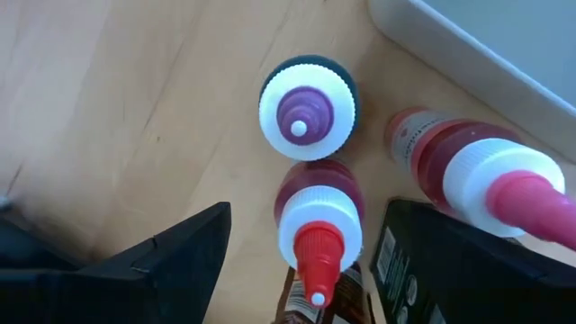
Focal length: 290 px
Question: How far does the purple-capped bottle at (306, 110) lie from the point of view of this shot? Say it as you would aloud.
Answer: eight centimetres

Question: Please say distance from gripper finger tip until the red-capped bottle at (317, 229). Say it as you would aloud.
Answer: two centimetres

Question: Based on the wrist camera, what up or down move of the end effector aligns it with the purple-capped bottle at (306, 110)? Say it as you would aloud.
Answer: up four centimetres

